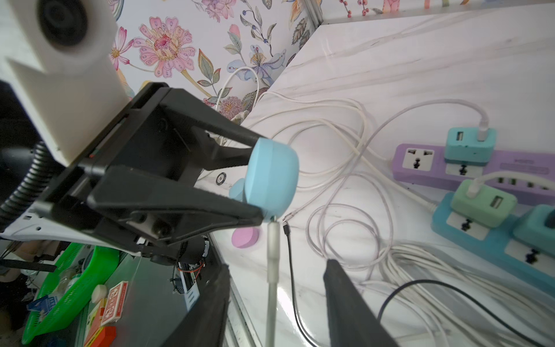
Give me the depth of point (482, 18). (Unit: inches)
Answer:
~14.4 in
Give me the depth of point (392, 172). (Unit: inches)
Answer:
~12.0 in
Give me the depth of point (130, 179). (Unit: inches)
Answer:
~3.8 in
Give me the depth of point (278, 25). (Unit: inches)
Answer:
~26.8 in
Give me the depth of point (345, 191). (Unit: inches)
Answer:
~14.0 in
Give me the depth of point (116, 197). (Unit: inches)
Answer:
~3.6 in
